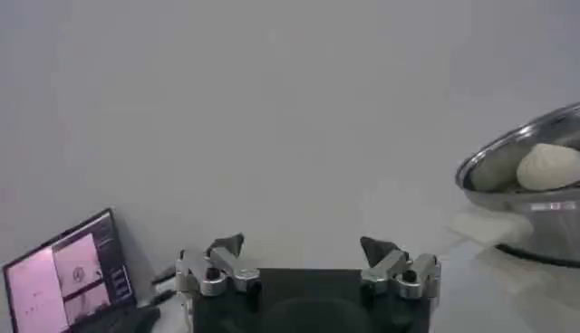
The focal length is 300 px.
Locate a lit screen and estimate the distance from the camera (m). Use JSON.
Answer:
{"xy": [69, 275], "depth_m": 0.750}

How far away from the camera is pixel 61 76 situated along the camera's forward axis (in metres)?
0.728

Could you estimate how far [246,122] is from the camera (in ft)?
2.250

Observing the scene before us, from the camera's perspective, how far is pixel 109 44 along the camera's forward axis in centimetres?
69.8

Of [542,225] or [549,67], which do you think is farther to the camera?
[549,67]

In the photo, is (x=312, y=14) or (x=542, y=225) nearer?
(x=542, y=225)

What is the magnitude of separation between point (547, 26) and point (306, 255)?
67.6cm

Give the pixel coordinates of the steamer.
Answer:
(531, 186)

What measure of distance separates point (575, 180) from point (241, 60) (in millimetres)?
601

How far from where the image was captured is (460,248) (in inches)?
25.11

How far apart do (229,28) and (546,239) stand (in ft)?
2.111

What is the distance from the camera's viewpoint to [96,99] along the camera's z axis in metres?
0.727

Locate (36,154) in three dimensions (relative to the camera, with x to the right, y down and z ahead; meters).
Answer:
(-0.657, -0.033, 0.775)

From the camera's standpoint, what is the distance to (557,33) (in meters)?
0.568

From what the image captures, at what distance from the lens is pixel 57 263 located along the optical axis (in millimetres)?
763

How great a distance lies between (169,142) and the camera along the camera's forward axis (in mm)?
721

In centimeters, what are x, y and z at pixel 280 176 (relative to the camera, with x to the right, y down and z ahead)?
(-1.7, 2.1, 69.6)

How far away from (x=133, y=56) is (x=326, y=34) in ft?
1.469

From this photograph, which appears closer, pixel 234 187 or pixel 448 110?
pixel 448 110
